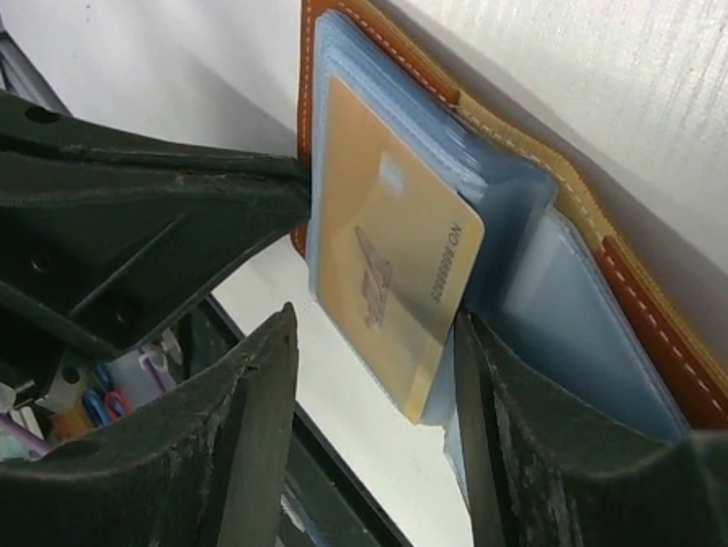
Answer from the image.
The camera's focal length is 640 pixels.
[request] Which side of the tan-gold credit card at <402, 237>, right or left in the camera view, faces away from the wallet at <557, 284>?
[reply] left
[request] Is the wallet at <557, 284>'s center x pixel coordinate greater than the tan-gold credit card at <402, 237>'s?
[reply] yes
